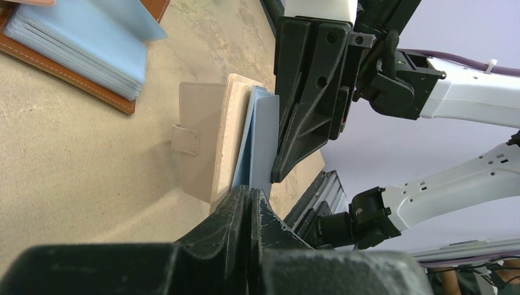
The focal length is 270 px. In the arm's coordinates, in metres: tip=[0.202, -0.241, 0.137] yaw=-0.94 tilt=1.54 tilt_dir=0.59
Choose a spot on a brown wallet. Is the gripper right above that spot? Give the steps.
Brown wallet: pixel (46, 62)
Where the gripper would land: (120, 239)
Gap right in the picture ≈ -0.106 m
Gap up in the picture ≈ 0.096 m
Picture right, in the arm's axes = (cos(yaw), sin(yaw)) = (cos(-0.94), sin(-0.94)) = (0.590, -0.808)
Picture up, in the arm's axes = (-sin(yaw), cos(yaw)) = (0.808, 0.590)
Move = gap right × picture right + gap up × picture up = -0.106 × (0.590, -0.808) + 0.096 × (0.808, 0.590) = (0.015, 0.142) m
Target = tip + move = (0.202, -0.241) + (0.015, 0.142) = (0.217, -0.099) m
Distance to move = √(0.015² + 0.142²) = 0.143 m
Lined up (within 0.02 m)? 0.143 ≥ 0.02, so no
